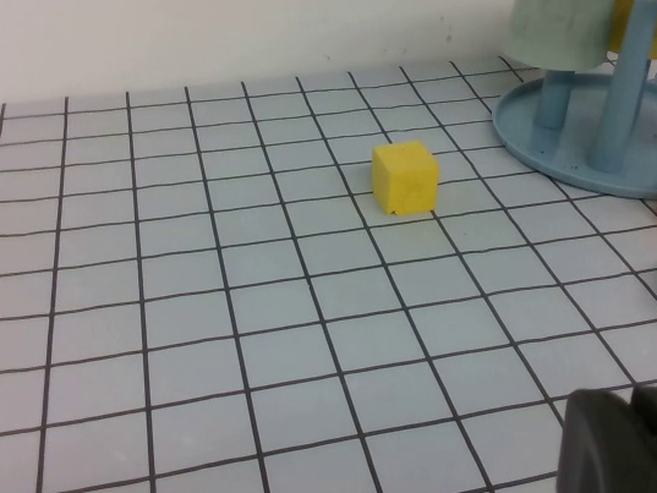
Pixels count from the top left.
What's the camera depth reading for the mint green cup at (x=567, y=7)? Roughly 519 mm
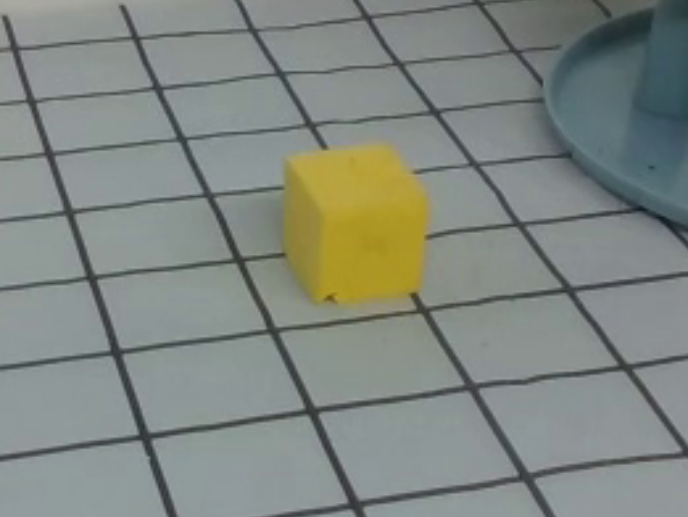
What's the camera depth reading for point (x=259, y=299)? Roughly 497 mm
